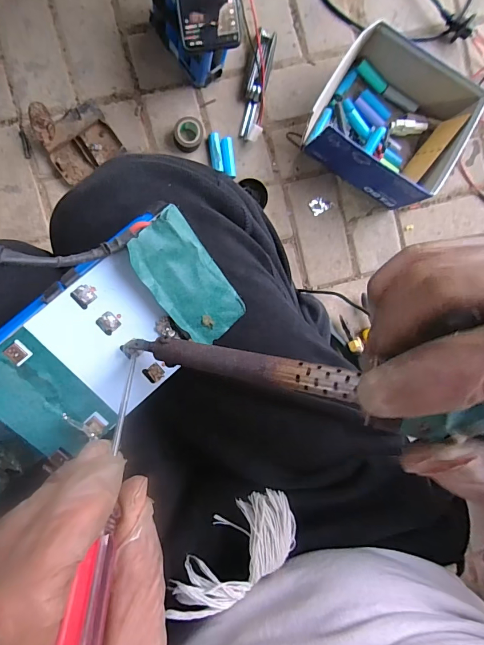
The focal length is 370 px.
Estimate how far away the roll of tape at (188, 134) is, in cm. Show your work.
Edge pixels: (189, 116), (189, 153)
True size ≈ 6.3 cm
Size in the image = 153 - 116 = 37 px
Distance from the camera = focal length × true size / size in the image = 370 × 6.3 / 37 = 63.0 cm
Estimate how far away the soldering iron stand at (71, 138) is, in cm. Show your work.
Edge pixels: (34, 101), (84, 178)
True size ≈ 14.9 cm
Size in the image = √((84 - 34)² + (178 - 101)²) = 92 px
Distance from the camera = focal length × true size / size in the image = 370 × 14.9 / 92 = 59.9 cm
